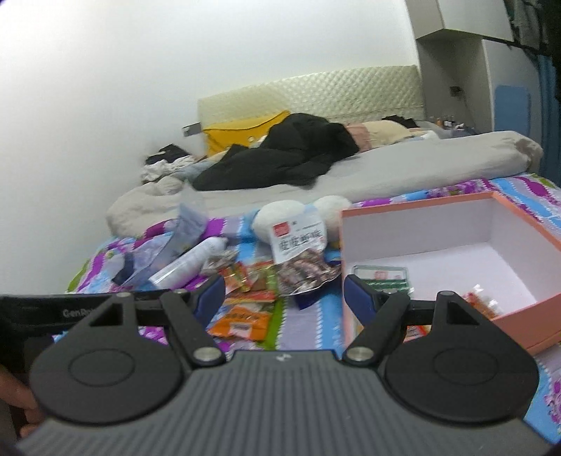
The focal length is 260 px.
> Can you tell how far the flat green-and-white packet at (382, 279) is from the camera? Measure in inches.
15.9 in
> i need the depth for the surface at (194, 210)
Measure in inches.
24.8 in
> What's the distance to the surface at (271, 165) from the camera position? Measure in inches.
35.3 in
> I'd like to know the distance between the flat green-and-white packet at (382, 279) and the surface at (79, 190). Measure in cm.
150.2 cm
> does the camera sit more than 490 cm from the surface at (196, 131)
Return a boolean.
False
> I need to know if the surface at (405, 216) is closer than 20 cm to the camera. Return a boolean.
False
